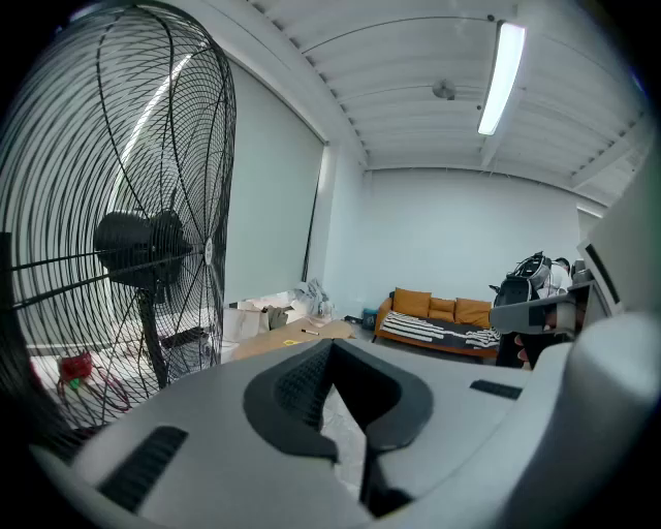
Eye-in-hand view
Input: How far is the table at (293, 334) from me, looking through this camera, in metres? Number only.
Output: 1.105
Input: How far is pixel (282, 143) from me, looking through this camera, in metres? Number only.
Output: 1.204
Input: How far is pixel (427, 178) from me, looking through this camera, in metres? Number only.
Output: 2.124
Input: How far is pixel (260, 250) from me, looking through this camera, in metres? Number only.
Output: 1.263
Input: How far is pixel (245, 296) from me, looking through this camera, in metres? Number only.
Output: 1.171
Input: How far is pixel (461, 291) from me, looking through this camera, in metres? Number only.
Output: 1.884
